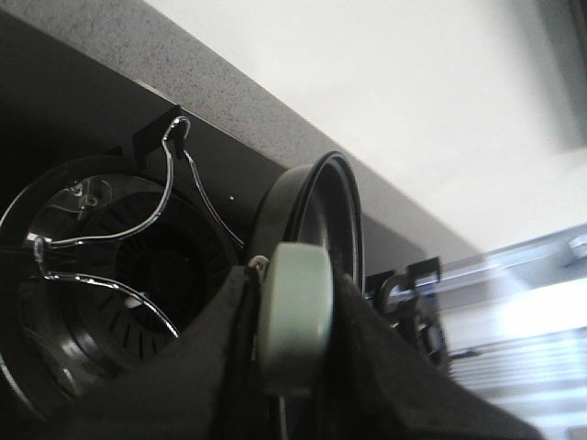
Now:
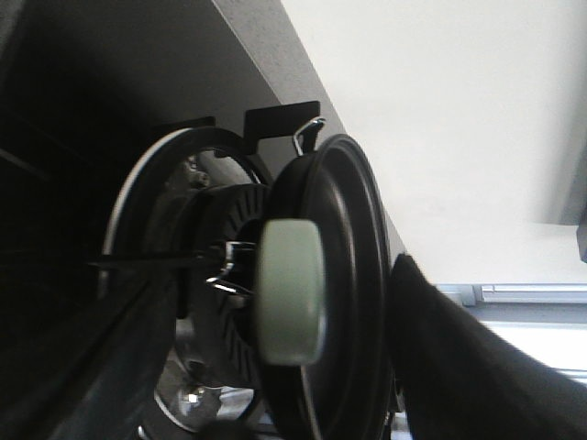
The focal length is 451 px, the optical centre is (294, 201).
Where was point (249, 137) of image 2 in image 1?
[137, 156]
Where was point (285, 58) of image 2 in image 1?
[202, 76]
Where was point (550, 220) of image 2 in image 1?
[571, 145]
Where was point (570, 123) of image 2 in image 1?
[521, 42]
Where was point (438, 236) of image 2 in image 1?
[468, 198]
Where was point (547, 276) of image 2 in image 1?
out of view
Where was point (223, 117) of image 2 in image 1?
[123, 145]
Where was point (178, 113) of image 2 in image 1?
[63, 152]
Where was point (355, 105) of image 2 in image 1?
[304, 97]
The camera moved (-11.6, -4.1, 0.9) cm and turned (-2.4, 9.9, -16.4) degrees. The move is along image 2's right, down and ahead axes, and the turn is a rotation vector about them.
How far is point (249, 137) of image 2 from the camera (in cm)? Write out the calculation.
In image 1: (137, 156)
Lens distortion: small
Without the rotation = (137, 156) rotated by (2.4, -9.9, 16.4) degrees = (67, 75)
Parallax in x = 67 - 249 = -182 px
Pixels from centre = 67 - 294 = -227 px
Depth = (focal length · move right - pixels from centre · move ahead) / parallax = (451 · (-11.6) - (-227) · 0.9) / (-182) = (-5231.6 - (-204.3)) / (-182) = -5027.3 / (-182) = 27.6 cm
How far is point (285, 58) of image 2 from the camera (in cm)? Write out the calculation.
In image 1: (202, 76)
Lens distortion: small
Without the rotation = (202, 76) rotated by (2.4, -9.9, 16.4) degrees = (161, 16)
Parallax in x = 161 - 285 = -124 px
Pixels from centre = 161 - 294 = -133 px
Depth = (focal length · move right - pixels from centre · move ahead) / parallax = (451 · (-11.6) - (-133) · 0.9) / (-124) = (-5231.6 - (-119.7)) / (-124) = -5111.9 / (-124) = 41.2 cm
